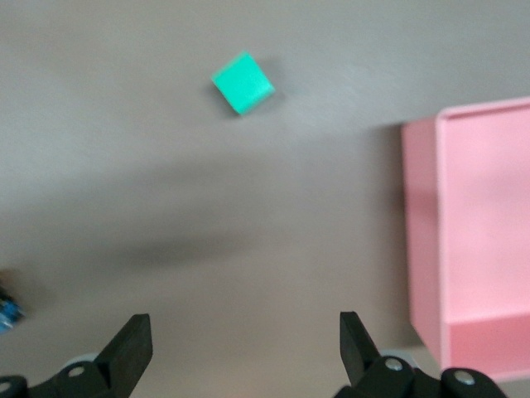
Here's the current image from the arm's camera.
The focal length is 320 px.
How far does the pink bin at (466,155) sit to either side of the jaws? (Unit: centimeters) Probably 27.9 centimeters right.
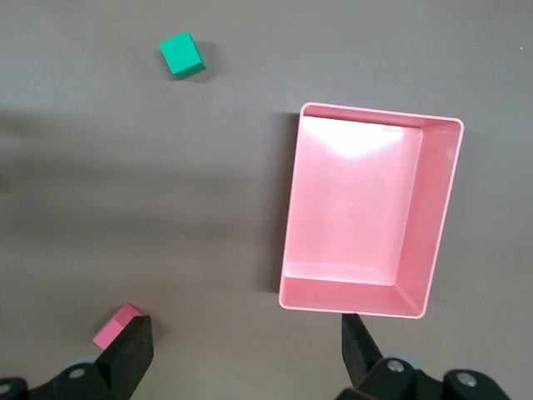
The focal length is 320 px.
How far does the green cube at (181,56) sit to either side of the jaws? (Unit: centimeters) Probably 11.7 centimeters left.
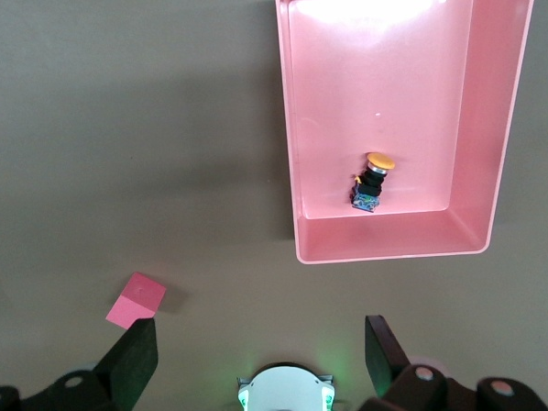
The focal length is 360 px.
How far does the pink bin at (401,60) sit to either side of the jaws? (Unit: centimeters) Probably 16.2 centimeters right.
